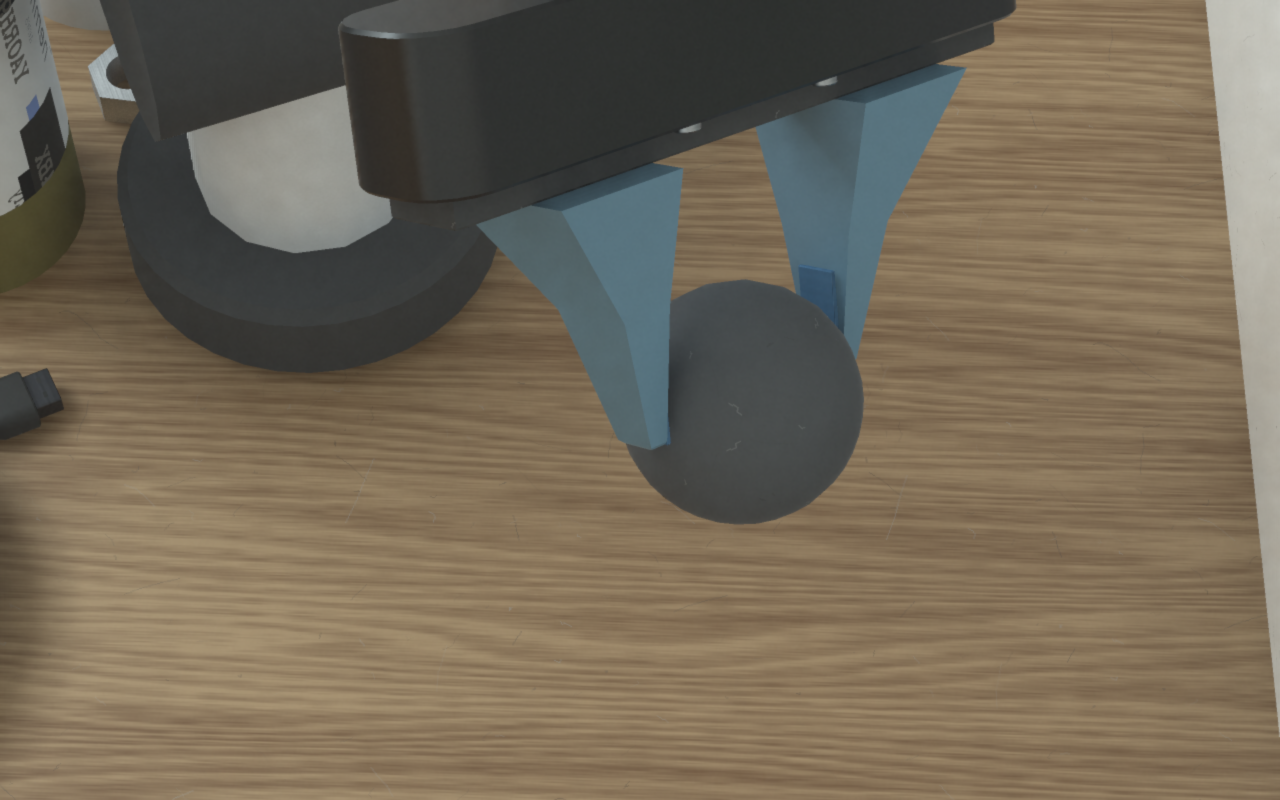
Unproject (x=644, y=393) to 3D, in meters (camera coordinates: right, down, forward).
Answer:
(0.001, -0.001, 0.500)

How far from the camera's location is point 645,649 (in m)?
0.917

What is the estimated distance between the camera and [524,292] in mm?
991

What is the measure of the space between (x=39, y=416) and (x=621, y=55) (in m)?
0.526

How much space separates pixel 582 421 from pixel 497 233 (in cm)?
47.5

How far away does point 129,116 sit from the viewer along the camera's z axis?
102.5cm

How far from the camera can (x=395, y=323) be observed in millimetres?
958

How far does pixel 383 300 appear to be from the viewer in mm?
948

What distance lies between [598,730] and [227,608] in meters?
0.125

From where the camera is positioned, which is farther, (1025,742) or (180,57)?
(1025,742)

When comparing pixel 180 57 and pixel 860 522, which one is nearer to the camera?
pixel 180 57

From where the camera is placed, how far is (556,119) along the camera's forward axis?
464 mm

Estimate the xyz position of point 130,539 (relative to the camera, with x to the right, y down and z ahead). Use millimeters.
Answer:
(-163, 45, 937)

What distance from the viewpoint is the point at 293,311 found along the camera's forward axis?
944mm

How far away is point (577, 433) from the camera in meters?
0.961

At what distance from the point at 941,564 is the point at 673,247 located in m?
0.460
